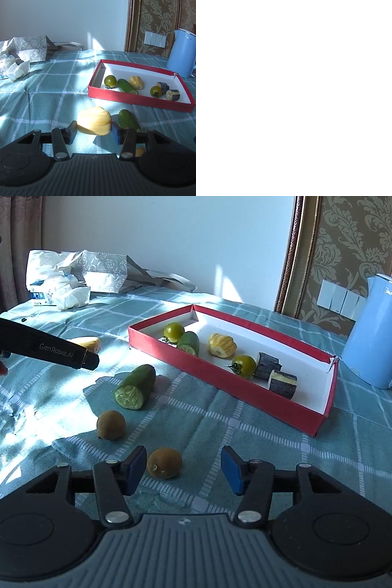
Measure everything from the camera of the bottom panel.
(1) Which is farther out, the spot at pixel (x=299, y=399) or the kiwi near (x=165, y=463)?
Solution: spot at pixel (x=299, y=399)
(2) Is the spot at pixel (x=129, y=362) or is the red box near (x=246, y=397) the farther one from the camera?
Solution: spot at pixel (x=129, y=362)
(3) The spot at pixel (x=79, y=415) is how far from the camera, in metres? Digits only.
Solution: 0.234
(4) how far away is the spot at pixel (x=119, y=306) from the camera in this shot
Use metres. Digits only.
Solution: 0.511
